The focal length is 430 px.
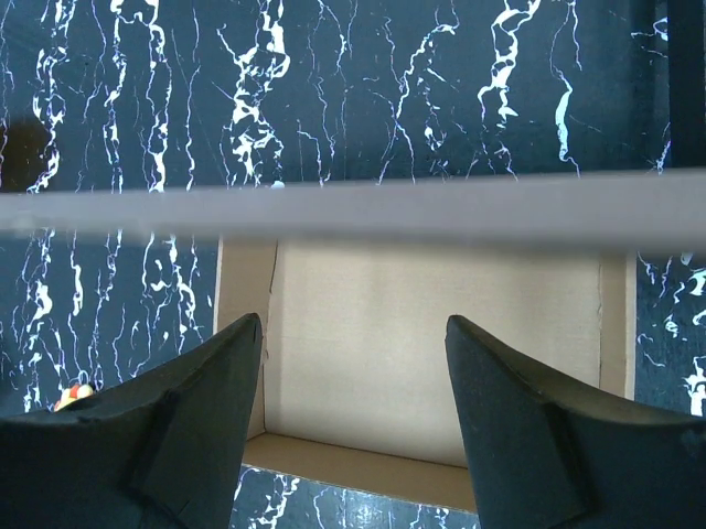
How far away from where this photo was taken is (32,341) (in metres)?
0.465

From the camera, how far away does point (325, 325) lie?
0.346m

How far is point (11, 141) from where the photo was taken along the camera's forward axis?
19.46 inches

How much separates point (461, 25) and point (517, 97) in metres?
0.073

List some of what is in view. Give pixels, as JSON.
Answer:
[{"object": "lid", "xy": [353, 209]}]

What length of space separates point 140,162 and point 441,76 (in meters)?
0.299

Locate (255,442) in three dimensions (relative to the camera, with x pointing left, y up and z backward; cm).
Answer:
(8.1, -13.7, -34.0)

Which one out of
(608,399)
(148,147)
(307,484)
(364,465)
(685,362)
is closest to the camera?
(608,399)

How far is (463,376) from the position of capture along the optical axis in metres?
0.126

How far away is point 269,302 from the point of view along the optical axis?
364mm

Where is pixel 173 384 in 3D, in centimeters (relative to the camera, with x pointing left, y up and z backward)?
(3.7, -2.3, -8.8)

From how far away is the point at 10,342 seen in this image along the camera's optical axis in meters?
0.478

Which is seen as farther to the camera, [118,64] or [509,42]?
[118,64]

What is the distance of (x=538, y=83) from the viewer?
30.2cm

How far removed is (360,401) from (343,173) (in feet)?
0.593

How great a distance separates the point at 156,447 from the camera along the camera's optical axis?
0.236ft

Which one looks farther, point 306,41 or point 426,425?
point 306,41

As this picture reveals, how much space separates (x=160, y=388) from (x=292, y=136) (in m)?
0.315
